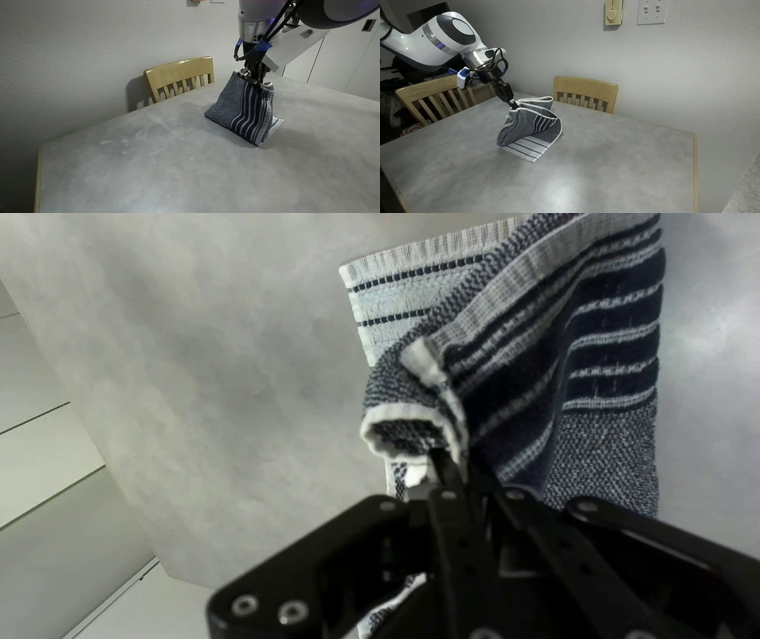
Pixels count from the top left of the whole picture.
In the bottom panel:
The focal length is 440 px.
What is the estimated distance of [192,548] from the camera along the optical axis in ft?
2.21

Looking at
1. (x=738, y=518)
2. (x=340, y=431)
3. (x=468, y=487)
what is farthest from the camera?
(x=340, y=431)

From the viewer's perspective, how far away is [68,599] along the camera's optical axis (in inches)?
30.73

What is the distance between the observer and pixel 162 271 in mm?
410

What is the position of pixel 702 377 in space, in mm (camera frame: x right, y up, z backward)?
(199, 32, -269)

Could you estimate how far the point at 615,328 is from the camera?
198mm

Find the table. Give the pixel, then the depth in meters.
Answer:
[249, 367], 0.426 meters

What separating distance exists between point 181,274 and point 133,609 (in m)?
0.63

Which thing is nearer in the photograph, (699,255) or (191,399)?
(699,255)

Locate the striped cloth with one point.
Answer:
(538, 373)

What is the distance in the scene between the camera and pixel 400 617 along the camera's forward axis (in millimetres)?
85

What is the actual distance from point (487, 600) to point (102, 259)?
510mm

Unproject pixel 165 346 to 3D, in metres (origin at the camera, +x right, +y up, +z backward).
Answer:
(-0.226, 0.089, -0.462)

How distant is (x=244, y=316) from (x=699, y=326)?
34.3cm

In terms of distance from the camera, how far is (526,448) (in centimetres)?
18.2

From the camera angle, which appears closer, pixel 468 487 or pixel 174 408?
pixel 468 487

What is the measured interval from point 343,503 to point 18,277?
0.47 meters

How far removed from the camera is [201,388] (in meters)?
0.47

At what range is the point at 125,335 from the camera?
48.1cm
